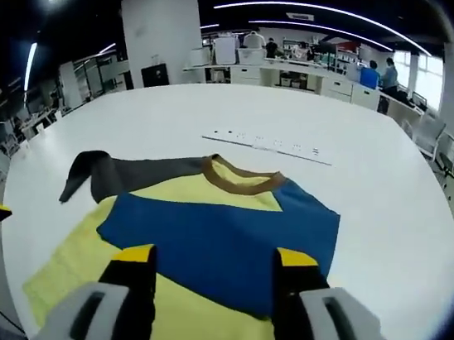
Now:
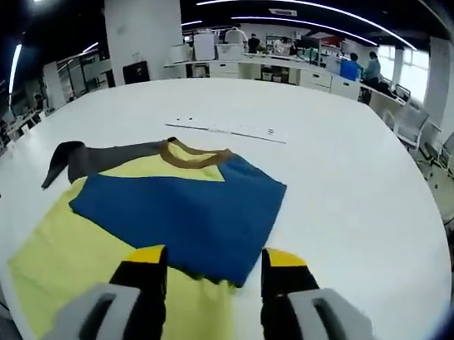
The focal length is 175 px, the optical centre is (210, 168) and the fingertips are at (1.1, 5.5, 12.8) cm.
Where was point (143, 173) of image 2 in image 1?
[187, 197]
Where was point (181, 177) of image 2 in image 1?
[234, 205]
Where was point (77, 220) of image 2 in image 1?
[107, 248]
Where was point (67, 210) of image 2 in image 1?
[94, 236]
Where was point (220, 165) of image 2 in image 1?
[275, 192]
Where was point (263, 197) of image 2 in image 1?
[318, 229]
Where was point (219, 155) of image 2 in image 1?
[272, 180]
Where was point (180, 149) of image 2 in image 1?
[226, 169]
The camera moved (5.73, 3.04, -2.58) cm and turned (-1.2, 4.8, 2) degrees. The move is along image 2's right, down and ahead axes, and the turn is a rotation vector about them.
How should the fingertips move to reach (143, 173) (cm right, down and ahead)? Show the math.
In image 1: (187, 197)
Lens distortion: too large to triangulate
Estimated depth ≈ 27.2 cm
Right of the camera ≈ -11.0 cm
Down from the camera ≈ 0.7 cm
From the fingertips = (right, down, depth) - fingertips = (-11.0, 0.7, 27.2) - (1.1, 5.5, 12.8) = (-12.1, -4.8, 14.4) cm
Would the fingertips close on that exact spot? no
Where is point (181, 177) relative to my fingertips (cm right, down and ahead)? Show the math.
In image 1: (234, 205)
Lens distortion: small
Corrected for the turn = (234, 205) rotated by (1.2, -4.8, -2) degrees = (220, 200)
Disparity in x = 220 - 181 = 39 px
Pixels from centre = 220 - 210 = 10 px
Depth = (focal length × move right - pixels from centre × move ahead) / disparity = (175 × 5.73 - 10 × (-2.58)) / 39 = (1002.75 - (-25.8)) / 39 = 1028.55 / 39 = 26.4 cm
Right of the camera = (x - centre x) × depth / focal length = (181 - 210) × 26.4 / 175 = -4.4 cm
Down from the camera = (y - centre y) × depth / focal length = (177 - 168) × 26.4 / 175 = 1.4 cm
From the fingertips = (right, down, depth) - fingertips = (-4.4, 1.4, 26.4) - (1.1, 5.5, 12.8) = (-5.5, -4.1, 13.6) cm
Would the fingertips close on that exact spot? no
